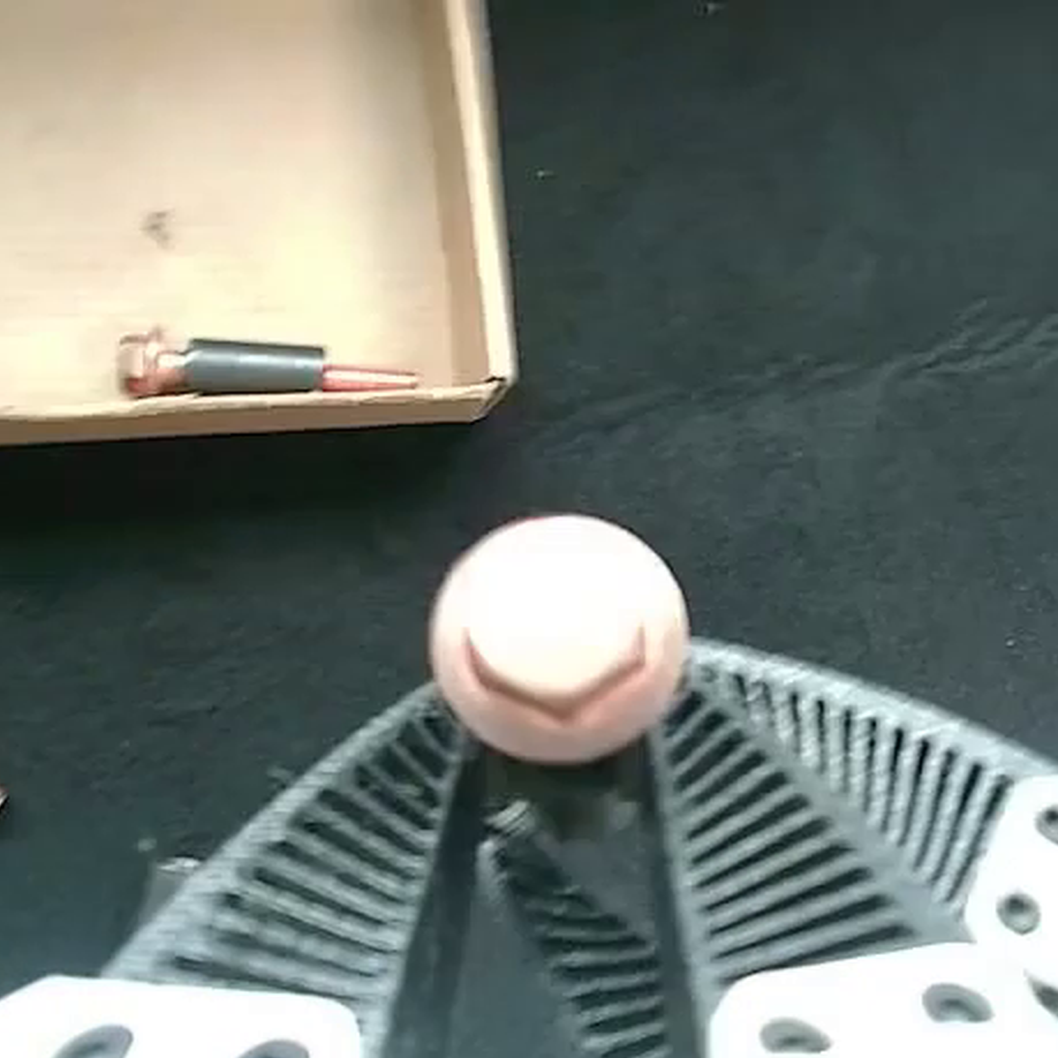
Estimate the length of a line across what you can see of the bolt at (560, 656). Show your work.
Real size ≈ 2.3 cm
Edge pixels: (560, 515), (560, 764)
Size in the image = 764 − 515 = 249 px
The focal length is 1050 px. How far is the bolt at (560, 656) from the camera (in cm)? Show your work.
Distance from the camera = focal length × real size / size in the image = 1050 × 2.3 / 249 = 9.7 cm
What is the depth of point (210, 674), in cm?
26.1
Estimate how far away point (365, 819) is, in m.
0.10
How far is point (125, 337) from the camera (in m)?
0.25
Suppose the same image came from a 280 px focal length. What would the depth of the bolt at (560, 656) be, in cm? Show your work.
Distance from the camera = focal length × real size / size in the image = 280 × 2.3 / 249 = 2.6 cm
